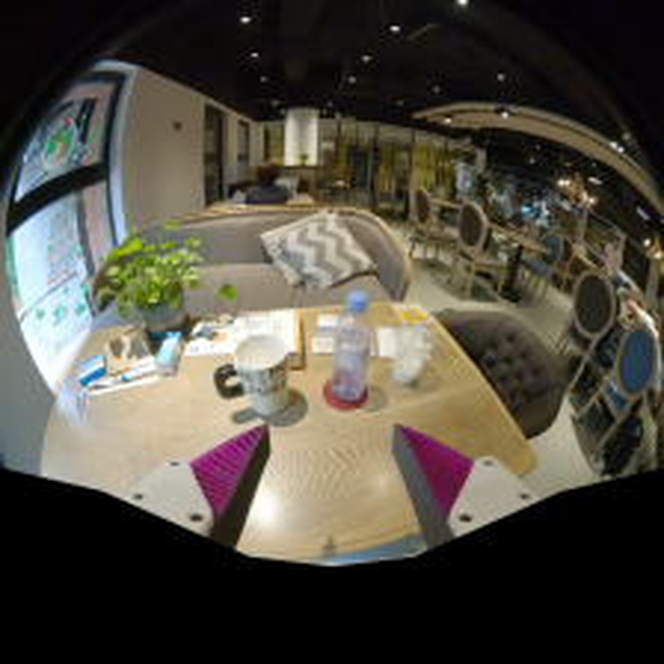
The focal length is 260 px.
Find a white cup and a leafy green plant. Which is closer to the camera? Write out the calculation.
White cup: at (262, 389), depth: about 40.0 cm
Leafy green plant: at (140, 274), depth: about 46.4 cm
Comparison: 40.0 < 46.4
Closer: white cup
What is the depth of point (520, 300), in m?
2.579
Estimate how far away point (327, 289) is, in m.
1.300
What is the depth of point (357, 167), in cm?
518.8
